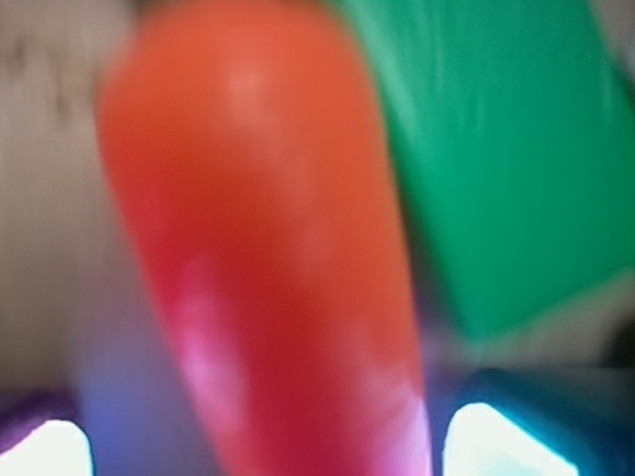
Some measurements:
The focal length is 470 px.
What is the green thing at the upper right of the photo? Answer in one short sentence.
It is a flat-looking green object with straight edges, like a rectangular block.
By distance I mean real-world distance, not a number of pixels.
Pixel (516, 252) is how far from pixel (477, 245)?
Estimated: 0.6 cm.
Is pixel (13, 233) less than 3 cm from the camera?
Nope.
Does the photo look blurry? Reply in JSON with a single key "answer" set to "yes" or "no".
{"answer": "yes"}
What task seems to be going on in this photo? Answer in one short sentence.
A gripper seems to be reaching in close to some colorful objects, perhaps to pick one up.
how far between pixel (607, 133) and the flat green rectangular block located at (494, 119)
Close to 2.0 cm.
